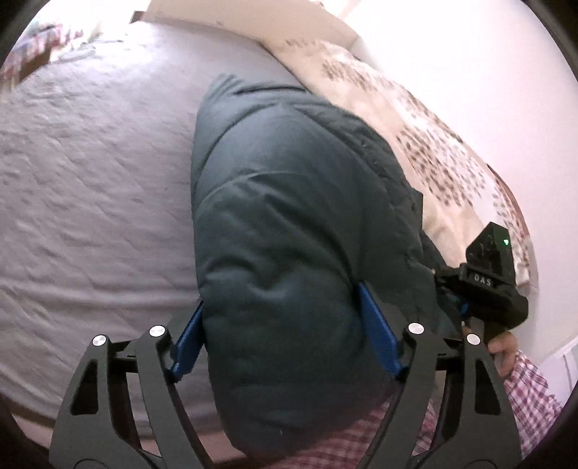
farther item, pixel (447, 206) vs the dark teal puffer jacket at (289, 224): pixel (447, 206)
pixel (378, 61) range from camera: 129 cm
line length the dark teal puffer jacket at (289, 224) to pixel (250, 398): 8 cm
